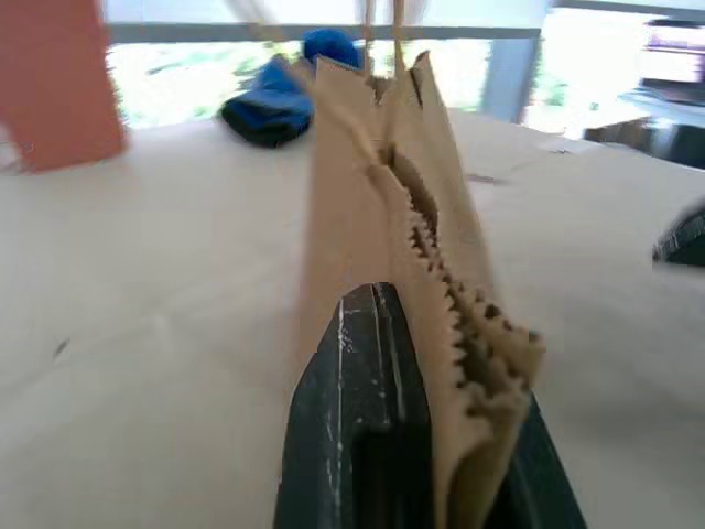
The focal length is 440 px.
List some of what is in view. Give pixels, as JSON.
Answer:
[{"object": "orange-red box", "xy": [55, 76]}, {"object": "blue boxing glove", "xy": [277, 95]}, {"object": "paper bag", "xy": [375, 211]}]

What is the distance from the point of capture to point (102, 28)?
43.2 cm

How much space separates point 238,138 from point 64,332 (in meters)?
0.392

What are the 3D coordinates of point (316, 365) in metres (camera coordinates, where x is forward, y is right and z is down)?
(0.066, -0.006, 0.015)

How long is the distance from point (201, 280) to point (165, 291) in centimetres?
2.3

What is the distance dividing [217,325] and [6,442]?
0.107 meters

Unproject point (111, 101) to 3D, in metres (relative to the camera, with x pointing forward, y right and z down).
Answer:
(0.463, -0.260, -0.172)

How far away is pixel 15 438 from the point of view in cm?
18.7

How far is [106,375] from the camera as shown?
0.219 metres

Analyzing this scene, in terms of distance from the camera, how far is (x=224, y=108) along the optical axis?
1.762 feet

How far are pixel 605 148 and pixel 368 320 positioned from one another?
66.4cm

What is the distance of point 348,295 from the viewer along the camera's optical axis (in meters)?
0.077

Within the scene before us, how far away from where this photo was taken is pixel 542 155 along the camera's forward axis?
56.8 cm

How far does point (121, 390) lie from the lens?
0.211m

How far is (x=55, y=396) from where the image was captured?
0.207 metres
